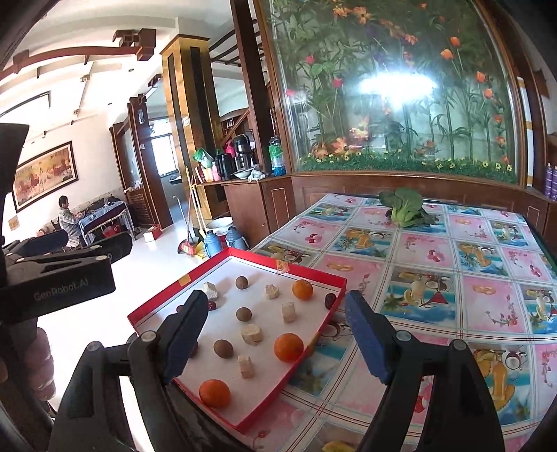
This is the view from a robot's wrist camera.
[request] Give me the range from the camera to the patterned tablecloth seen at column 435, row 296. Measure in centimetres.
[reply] 25.8 cm
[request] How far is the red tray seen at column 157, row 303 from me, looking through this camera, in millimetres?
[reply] 319 mm
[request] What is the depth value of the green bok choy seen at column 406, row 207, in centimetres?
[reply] 45.7 cm
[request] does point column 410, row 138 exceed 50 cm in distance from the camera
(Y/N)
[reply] Y
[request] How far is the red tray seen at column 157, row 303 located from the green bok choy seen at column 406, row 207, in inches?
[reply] 22.7 in
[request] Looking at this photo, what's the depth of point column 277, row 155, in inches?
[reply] 60.4 in
